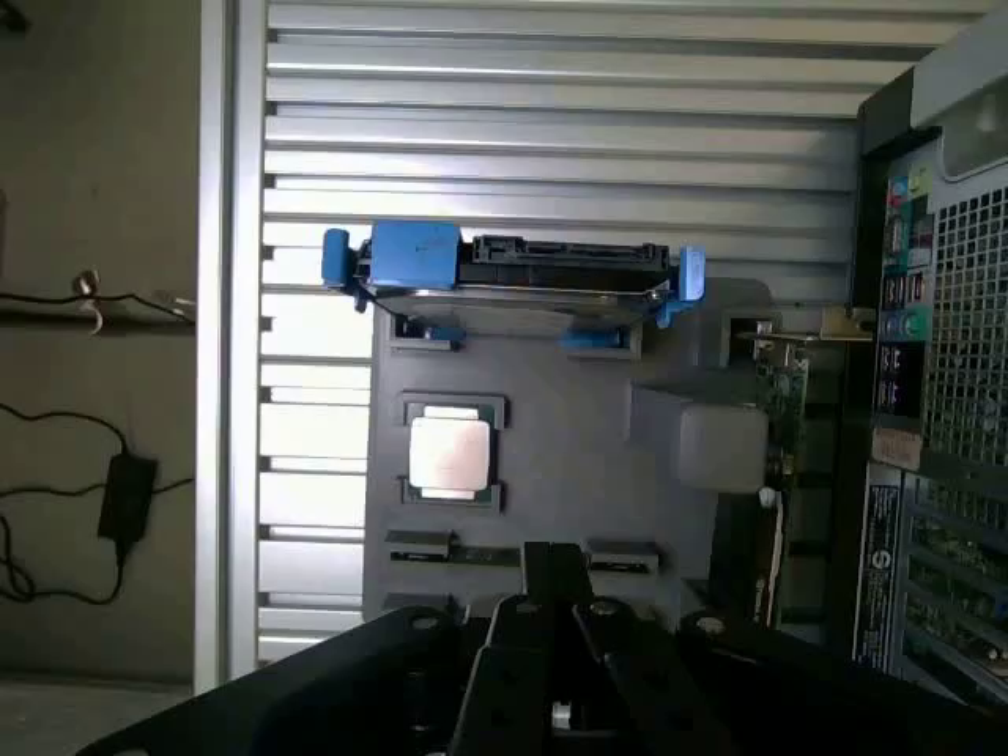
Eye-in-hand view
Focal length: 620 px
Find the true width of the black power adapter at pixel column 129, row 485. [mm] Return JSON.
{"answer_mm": 90}

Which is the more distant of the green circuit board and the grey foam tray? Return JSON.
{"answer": "grey foam tray"}

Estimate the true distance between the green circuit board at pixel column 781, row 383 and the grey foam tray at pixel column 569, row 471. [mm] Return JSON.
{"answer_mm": 121}

